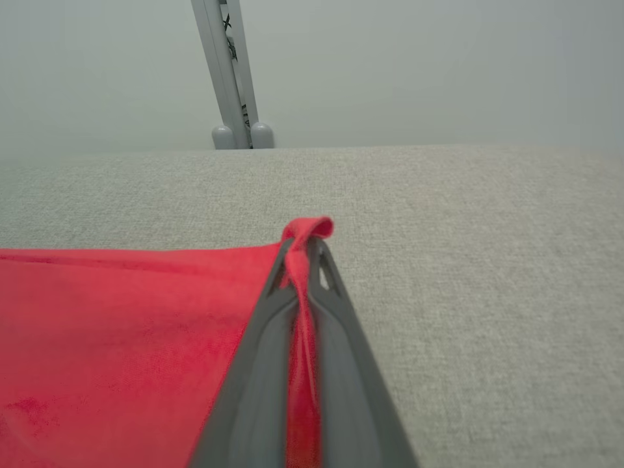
Tell me: the spot at column 0, row 183 or the spot at column 251, row 60, which is nearer the camera?
The spot at column 0, row 183.

How far away does the spot at column 615, row 235 sit from the point where this was shot? No need to be exact.
~20 cm.

The spot at column 619, row 322 or the spot at column 129, row 122: which one is nearer the camera?
The spot at column 619, row 322.

From where this photo was taken, how far away is the spot at column 505, row 99? No need to be exact.
~51 cm.

Measure how far the spot at column 493, row 325 and the spot at column 251, row 60 are from each other. No need to be exact.
~50 cm.

Length of the straight line joining the spot at column 0, row 183 and the spot at column 505, row 99? No need to be exact.
~66 cm.

What depth does the camera see the spot at column 493, row 325 at? No need to be exact.
~16 cm.

